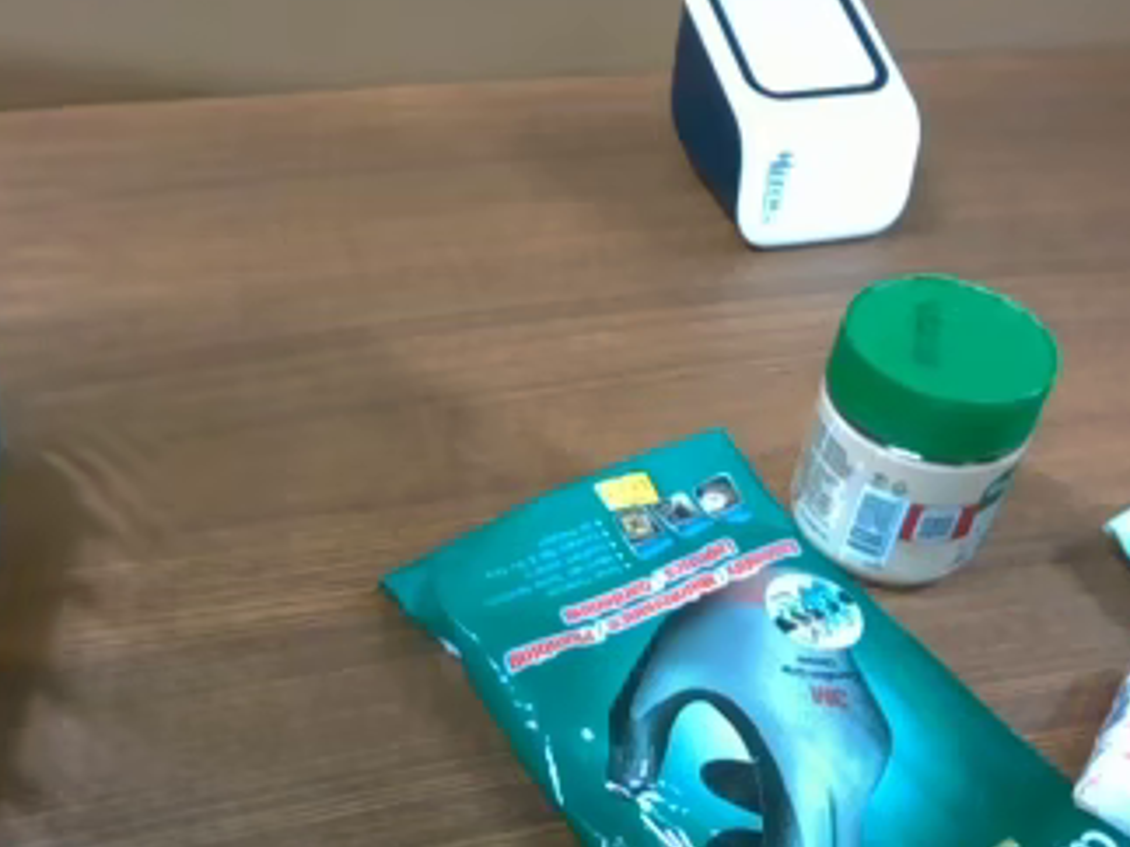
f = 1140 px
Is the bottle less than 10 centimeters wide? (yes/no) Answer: Yes
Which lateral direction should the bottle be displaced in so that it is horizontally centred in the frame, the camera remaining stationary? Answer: Left
